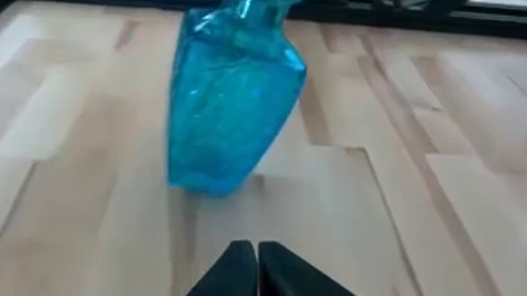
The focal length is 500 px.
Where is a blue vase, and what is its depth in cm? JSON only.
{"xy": [241, 70], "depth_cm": 25.7}
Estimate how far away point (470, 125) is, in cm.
41.4
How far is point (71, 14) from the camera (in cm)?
55.6
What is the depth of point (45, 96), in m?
0.400
